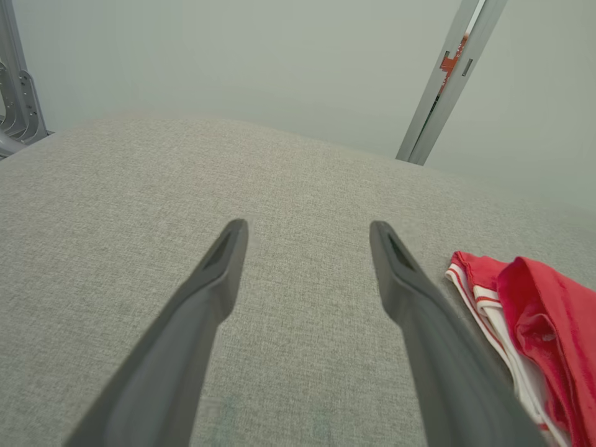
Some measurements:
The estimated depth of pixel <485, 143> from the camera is 70.0 cm.
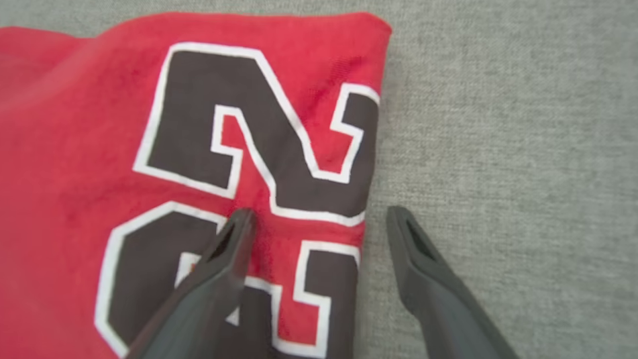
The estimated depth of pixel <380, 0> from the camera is 12.8 cm.
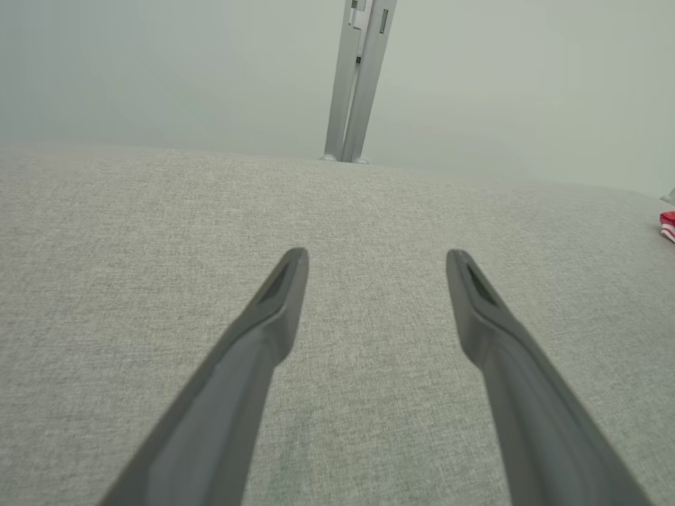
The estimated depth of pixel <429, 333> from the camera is 19.9 cm.
